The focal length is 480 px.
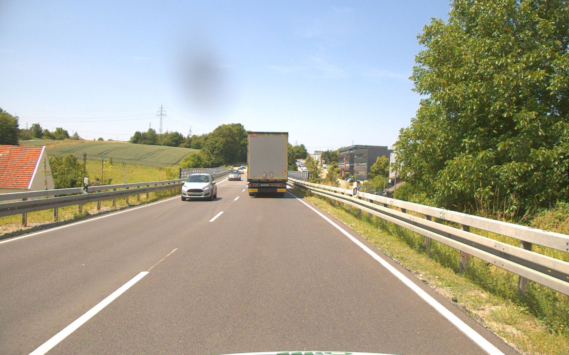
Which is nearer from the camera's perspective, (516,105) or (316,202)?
(516,105)

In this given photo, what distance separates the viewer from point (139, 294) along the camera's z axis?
6.14m

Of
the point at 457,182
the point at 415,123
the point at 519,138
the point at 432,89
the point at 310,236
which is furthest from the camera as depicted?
the point at 415,123

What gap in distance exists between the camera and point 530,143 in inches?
621

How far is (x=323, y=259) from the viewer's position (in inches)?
343

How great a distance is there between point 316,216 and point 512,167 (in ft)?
22.6

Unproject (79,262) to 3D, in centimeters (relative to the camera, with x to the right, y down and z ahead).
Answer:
(-353, 142, 806)

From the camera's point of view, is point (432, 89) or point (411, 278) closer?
point (411, 278)

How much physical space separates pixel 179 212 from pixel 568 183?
14.8 meters

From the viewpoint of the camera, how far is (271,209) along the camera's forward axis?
20.5 metres

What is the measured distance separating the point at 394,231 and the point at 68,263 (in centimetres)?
758

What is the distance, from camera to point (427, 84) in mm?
19832

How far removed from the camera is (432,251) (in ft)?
31.4

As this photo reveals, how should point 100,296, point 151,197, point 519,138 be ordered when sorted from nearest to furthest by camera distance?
point 100,296 < point 519,138 < point 151,197

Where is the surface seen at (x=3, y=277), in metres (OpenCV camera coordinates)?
(-4.20, 1.45, 7.04)

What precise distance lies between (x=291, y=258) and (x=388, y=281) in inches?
93.6

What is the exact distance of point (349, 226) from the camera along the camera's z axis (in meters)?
14.5

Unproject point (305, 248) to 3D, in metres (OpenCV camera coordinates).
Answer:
(0.34, 1.46, 9.87)

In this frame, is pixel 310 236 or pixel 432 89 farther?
pixel 432 89

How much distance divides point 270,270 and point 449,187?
42.0 feet

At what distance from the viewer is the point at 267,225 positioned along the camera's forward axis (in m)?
14.5

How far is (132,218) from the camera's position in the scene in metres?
16.2

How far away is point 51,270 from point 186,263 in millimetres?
2115
